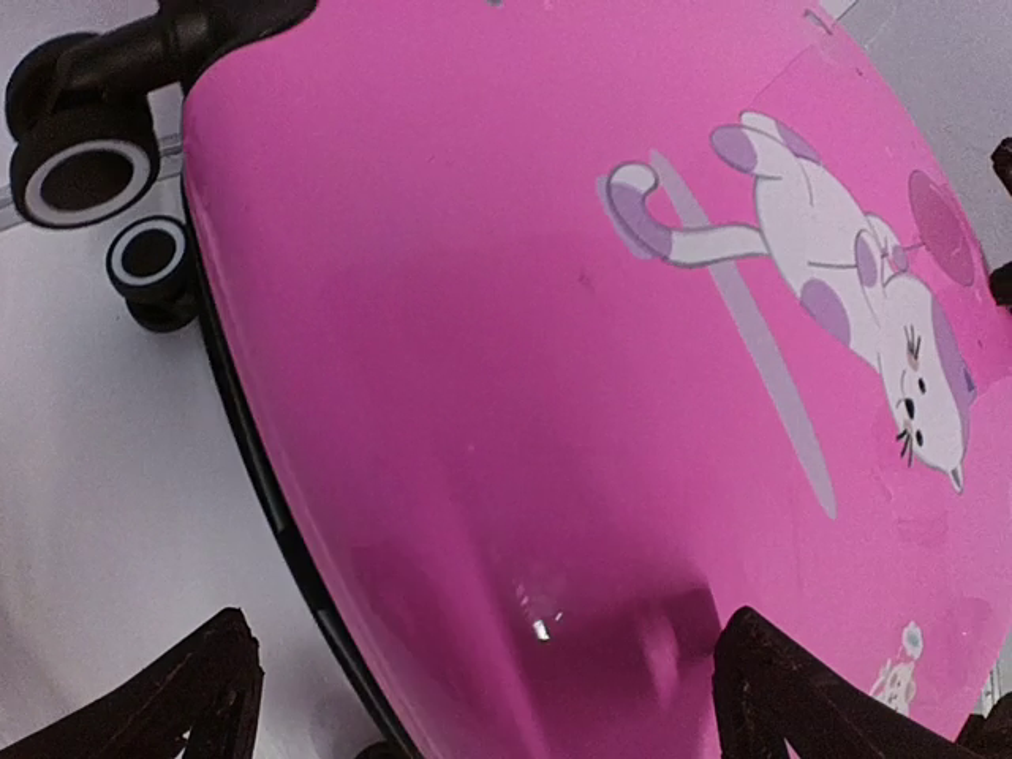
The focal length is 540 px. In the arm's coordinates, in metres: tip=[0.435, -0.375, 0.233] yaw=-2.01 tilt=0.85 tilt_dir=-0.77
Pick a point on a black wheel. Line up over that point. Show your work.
Black wheel: at (86, 165)
Where the gripper would land: (487, 649)
Gap right in the image ≈ -0.122 m
Gap up in the image ≈ 0.123 m
Image right, in the arm's axes = (cos(yaw), sin(yaw)) = (cos(-2.01), sin(-2.01)) = (-0.425, -0.905)
Image up, in the arm's axes = (-sin(yaw), cos(yaw)) = (0.905, -0.425)
Move = gap right × image right + gap up × image up = -0.122 × (-0.425, -0.905) + 0.123 × (0.905, -0.425) = (0.163, 0.058) m
New position = tip + move = (0.435, -0.375) + (0.163, 0.058) = (0.598, -0.317) m
Distance to move = √(0.163² + 0.058²) = 0.173 m
Lined up to begin with (within 0.02 m)? 0.173 ≥ 0.02, so no
